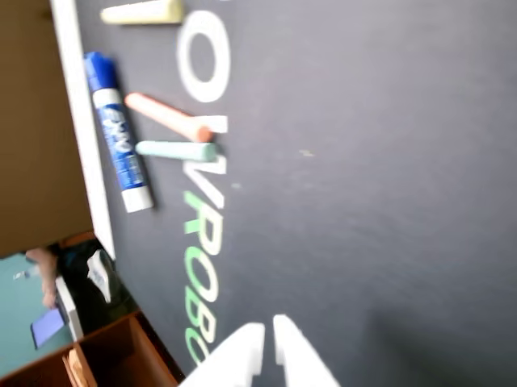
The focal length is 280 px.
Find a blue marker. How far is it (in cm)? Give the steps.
Location: (137, 199)
Opposite edges: (94, 53), (139, 209)
Apparent span = √((139 - 94)² + (209 - 53)²) = 162 px
Physical span ≈ 11.5 cm
Depth = focal length · physical span / apparent span = 280 · 11.5 / 162 = 19.9 cm
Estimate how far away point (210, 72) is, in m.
0.130
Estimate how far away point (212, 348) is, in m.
0.208
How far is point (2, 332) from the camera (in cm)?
159.5
